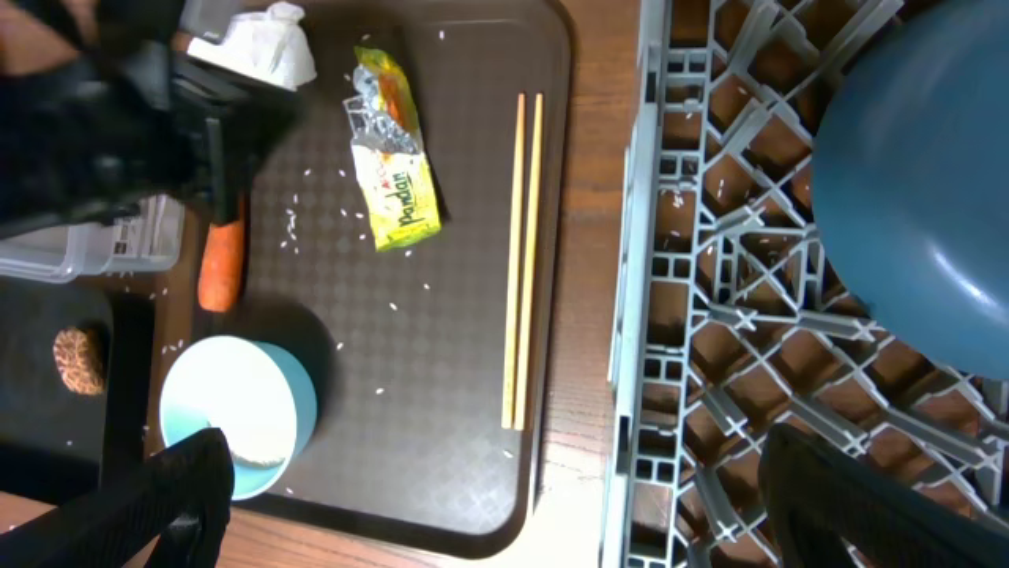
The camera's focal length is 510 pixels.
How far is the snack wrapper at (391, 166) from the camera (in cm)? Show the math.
Actual size: about 15.0 cm
Edges: (364, 47), (410, 244)
Apparent size = sqrt((410 - 364)^2 + (244 - 47)^2) = 202 px
Depth = focal length * actual size / apparent size = 510 * 15.0 / 202 = 37.9 cm
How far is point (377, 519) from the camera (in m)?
0.397
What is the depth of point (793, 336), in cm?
32.5
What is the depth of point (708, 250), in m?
0.331
